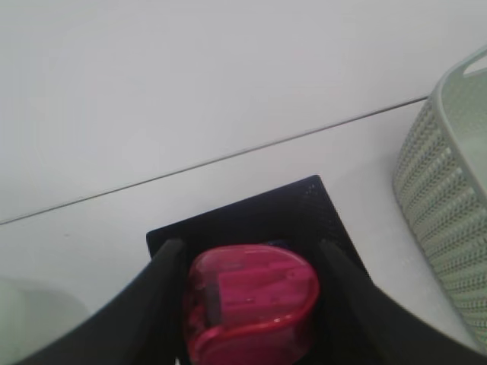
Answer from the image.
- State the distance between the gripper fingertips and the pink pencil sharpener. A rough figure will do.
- Roughly 3cm
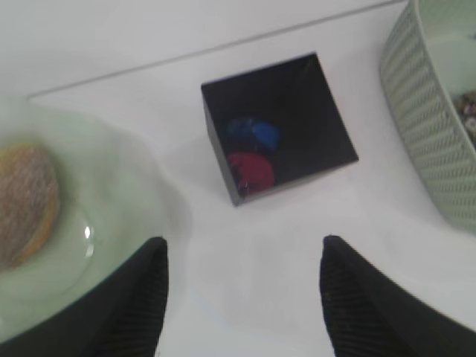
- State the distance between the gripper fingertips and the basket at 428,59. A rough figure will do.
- Roughly 19cm
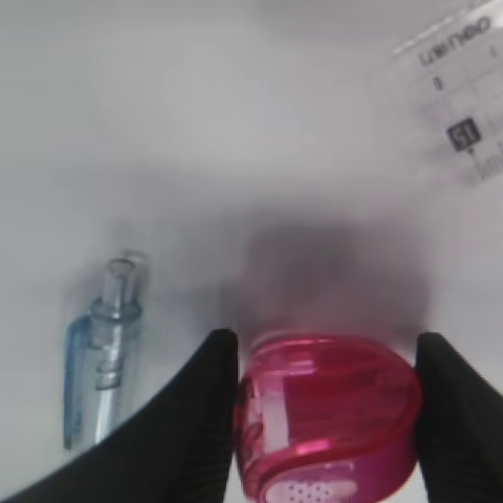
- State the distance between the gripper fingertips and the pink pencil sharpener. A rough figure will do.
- Roughly 3cm
